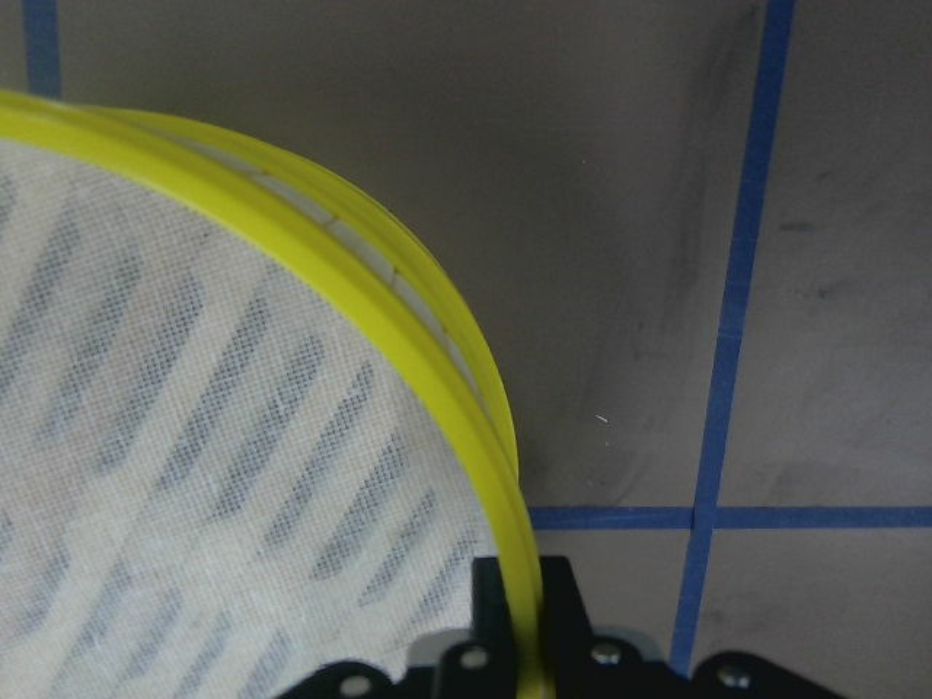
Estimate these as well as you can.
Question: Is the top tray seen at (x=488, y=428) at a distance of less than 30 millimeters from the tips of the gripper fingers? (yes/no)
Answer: no

